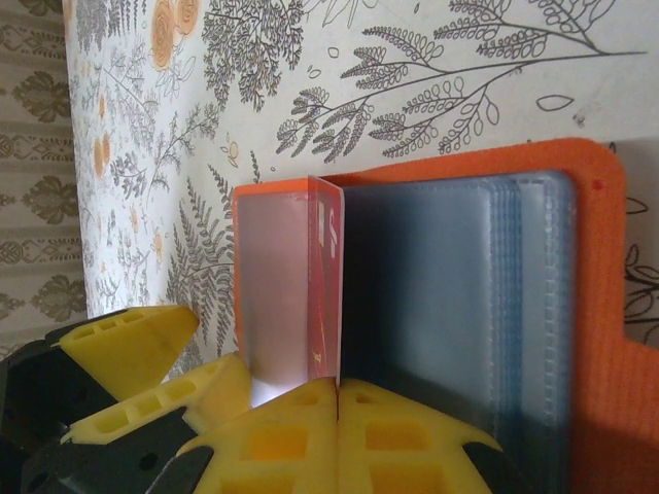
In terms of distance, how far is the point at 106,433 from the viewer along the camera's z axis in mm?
129

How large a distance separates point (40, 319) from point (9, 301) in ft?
0.148

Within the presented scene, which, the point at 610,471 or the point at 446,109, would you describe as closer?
the point at 610,471

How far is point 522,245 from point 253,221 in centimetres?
11.0

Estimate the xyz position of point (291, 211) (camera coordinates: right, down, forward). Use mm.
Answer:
(-14, -12, 138)

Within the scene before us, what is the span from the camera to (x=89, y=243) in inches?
18.79

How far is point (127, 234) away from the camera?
336 mm

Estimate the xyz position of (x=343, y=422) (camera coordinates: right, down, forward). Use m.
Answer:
(0.002, 0.031, 0.071)

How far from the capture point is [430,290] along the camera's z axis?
8.6 cm

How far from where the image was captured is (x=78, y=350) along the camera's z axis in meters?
0.194

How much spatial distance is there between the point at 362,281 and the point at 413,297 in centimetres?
1.9

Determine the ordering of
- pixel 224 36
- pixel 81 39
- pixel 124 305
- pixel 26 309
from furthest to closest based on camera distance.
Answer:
pixel 26 309 → pixel 81 39 → pixel 124 305 → pixel 224 36

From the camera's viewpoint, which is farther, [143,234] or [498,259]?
[143,234]

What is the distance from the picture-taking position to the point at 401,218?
93 millimetres

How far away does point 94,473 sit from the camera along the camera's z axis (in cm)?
11.6

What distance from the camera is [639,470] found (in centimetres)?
6.3

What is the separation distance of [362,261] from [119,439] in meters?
0.096

